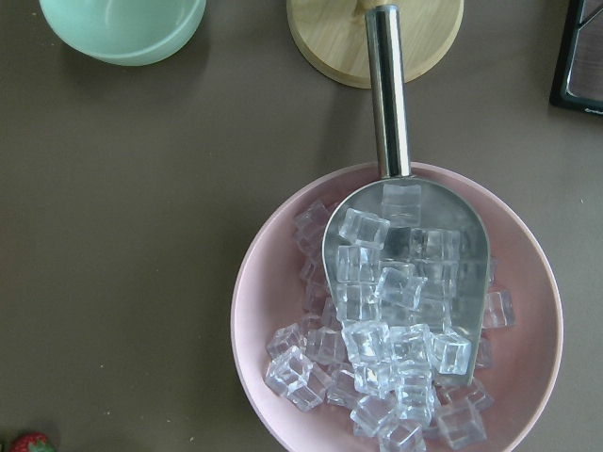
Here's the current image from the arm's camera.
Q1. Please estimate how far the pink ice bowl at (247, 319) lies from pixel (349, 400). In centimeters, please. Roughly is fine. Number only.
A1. 9

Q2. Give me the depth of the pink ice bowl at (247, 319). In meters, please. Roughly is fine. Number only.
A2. 0.28

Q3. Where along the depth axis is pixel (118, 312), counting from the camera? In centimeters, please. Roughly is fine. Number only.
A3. 37

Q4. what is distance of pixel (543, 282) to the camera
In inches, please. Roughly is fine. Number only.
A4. 10

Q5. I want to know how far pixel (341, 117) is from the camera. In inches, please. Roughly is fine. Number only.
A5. 15

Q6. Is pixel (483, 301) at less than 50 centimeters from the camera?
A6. yes

